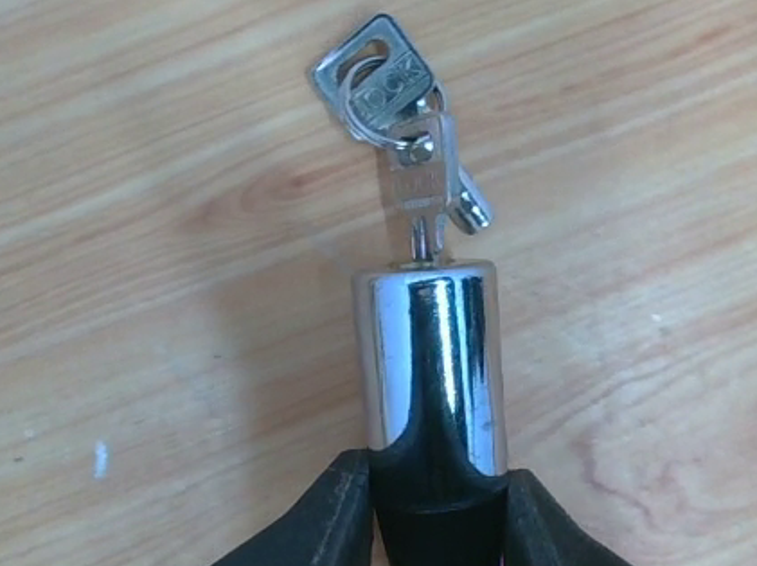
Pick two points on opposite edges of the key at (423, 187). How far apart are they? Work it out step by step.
Real size: about 1.2 cm
Opposite edges: (393, 191), (459, 183)
Size in pixels = sqrt((459 - 393)^2 + (191 - 183)^2) = 66 px
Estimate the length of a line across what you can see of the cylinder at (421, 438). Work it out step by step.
Real size: about 2.3 cm
Opposite edges: (367, 442), (505, 433)
Size in pixels = sqrt((505 - 367)^2 + (442 - 433)^2) = 138 px
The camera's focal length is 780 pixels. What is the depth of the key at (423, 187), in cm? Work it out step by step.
Depth = focal length * real size / size in pixels = 780 * 1.2 / 66 = 14.2 cm
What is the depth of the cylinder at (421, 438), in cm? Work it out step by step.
Depth = focal length * real size / size in pixels = 780 * 2.3 / 138 = 13.0 cm
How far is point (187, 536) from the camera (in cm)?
15.1
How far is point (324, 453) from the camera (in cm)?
15.1
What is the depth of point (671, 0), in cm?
14.4
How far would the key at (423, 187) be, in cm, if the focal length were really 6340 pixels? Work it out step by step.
Depth = focal length * real size / size in pixels = 6340 * 1.2 / 66 = 115.3 cm
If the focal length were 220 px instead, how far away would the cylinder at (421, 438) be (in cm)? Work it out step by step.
Depth = focal length * real size / size in pixels = 220 * 2.3 / 138 = 3.7 cm
